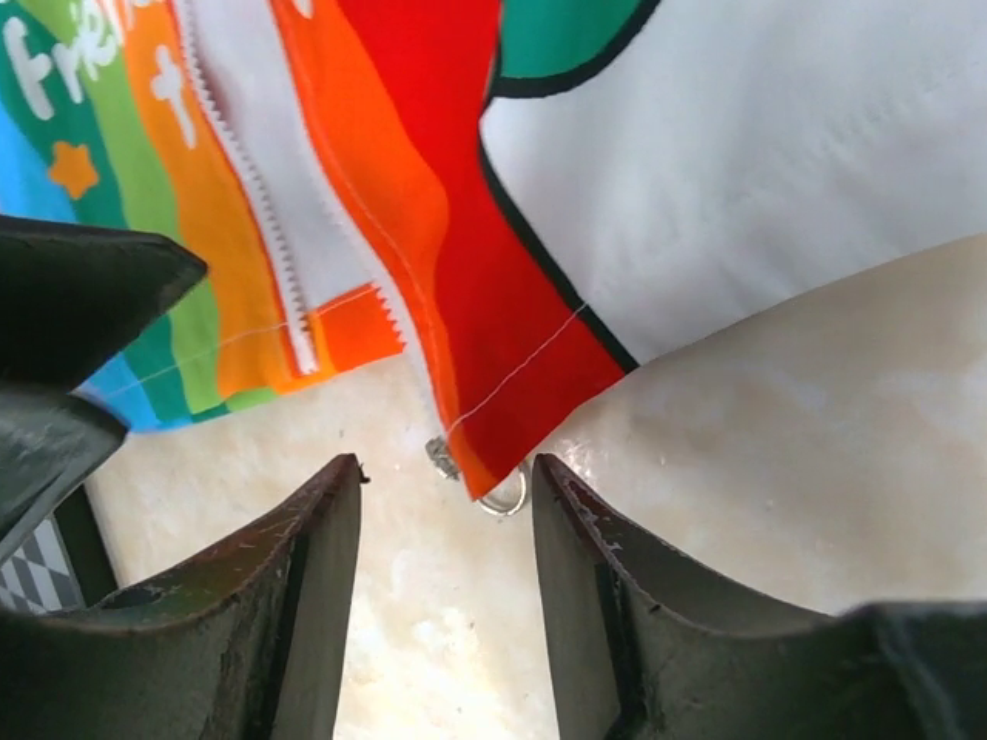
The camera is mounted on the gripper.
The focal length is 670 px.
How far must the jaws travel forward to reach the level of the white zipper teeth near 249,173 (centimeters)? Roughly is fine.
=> Approx. 10 centimeters.
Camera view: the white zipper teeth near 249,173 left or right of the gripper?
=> Left.
